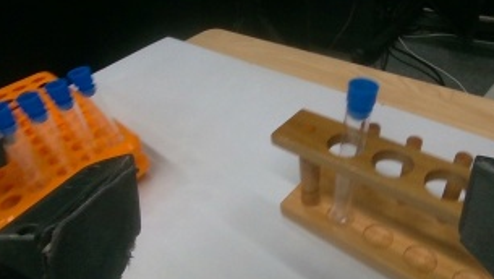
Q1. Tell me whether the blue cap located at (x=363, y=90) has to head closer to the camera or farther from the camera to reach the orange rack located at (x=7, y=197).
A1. farther

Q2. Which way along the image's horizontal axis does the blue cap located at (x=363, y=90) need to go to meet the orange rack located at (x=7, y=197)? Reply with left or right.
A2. left

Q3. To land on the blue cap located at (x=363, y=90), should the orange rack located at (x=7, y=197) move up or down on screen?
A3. up

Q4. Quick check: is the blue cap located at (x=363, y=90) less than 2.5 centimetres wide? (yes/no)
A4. yes

